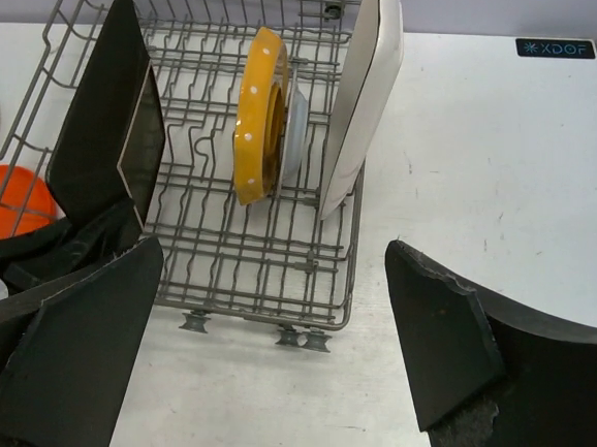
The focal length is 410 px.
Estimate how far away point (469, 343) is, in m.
0.082
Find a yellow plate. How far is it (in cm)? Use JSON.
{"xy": [260, 116], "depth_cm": 37.0}
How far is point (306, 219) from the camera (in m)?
0.514
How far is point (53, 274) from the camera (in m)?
0.261
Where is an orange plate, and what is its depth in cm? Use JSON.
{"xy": [24, 181], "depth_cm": 53.7}
